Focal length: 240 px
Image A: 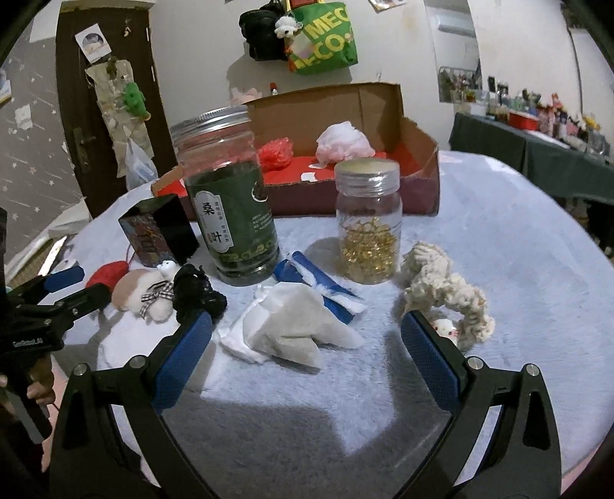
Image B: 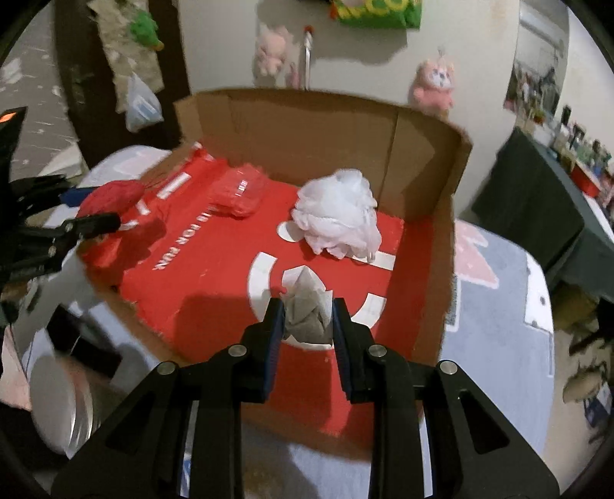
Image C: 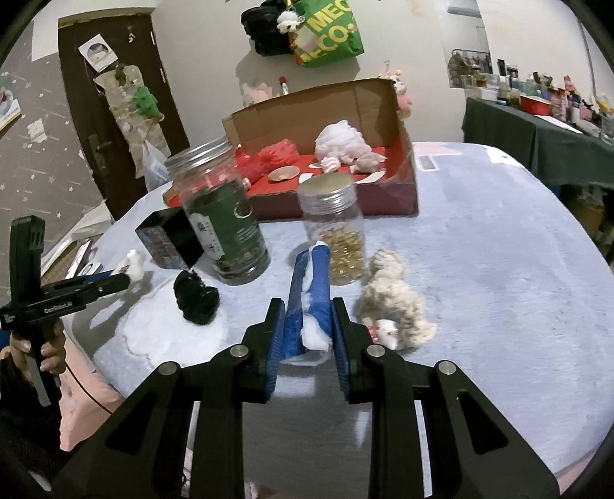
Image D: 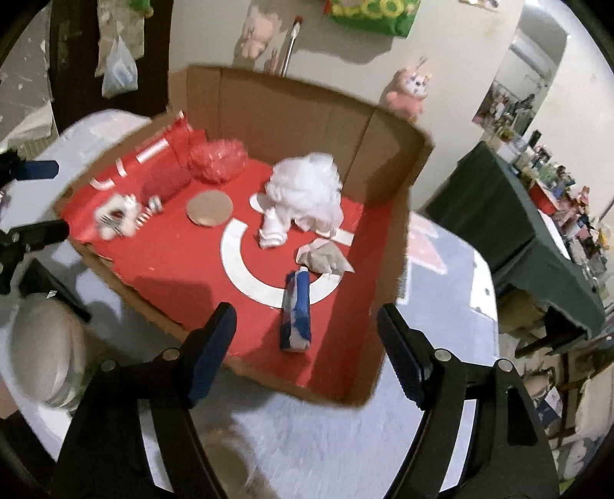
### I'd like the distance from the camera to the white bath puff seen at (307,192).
0.240 m.

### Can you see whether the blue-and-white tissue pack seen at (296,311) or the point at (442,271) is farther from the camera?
The point at (442,271).

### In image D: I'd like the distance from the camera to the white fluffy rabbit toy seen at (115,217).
0.205 m.

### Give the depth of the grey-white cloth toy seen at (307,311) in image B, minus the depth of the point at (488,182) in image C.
-0.132 m.

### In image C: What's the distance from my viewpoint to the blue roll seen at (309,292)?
0.116 m.

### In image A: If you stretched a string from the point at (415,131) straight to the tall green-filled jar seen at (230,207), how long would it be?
0.253 m.

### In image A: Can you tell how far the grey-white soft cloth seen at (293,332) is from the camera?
0.110 m.

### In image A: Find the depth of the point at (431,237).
0.186 m.

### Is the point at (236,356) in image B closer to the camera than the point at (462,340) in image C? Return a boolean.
True

